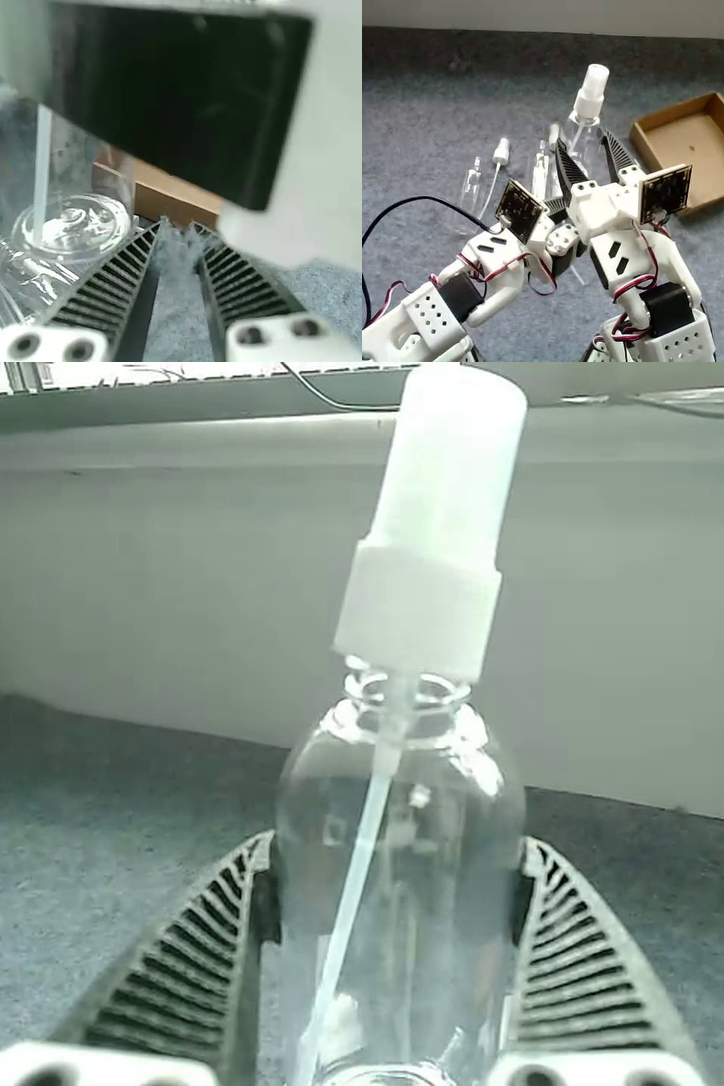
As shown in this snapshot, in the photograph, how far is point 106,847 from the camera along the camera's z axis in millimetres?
500

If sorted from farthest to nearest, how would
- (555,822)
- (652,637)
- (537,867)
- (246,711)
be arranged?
(246,711) → (555,822) → (652,637) → (537,867)

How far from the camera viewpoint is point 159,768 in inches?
23.27

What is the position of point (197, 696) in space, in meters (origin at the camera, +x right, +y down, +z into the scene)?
(-0.149, -0.025, 0.627)

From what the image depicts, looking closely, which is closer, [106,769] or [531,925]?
[531,925]

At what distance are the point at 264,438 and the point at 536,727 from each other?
0.273 meters

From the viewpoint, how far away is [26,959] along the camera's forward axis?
411 mm

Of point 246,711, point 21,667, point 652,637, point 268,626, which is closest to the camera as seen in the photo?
point 652,637

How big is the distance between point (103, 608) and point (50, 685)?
5.32 inches

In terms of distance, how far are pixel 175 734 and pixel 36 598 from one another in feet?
0.614

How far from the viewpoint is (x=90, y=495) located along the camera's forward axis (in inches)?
22.53

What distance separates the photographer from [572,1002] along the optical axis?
8.8 cm

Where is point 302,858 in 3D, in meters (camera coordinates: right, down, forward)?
(-0.010, 0.022, 0.111)

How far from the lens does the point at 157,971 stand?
9.0cm

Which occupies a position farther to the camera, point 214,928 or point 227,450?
point 227,450

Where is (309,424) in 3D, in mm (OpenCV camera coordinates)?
(-32, -187, 428)

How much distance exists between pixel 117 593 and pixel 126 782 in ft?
0.552

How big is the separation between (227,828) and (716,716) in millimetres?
348

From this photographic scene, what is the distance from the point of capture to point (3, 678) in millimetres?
741

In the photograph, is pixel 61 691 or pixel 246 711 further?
pixel 61 691

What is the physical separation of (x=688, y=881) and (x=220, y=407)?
1.405 feet

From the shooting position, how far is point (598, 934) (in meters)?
0.098

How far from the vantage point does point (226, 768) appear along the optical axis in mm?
581
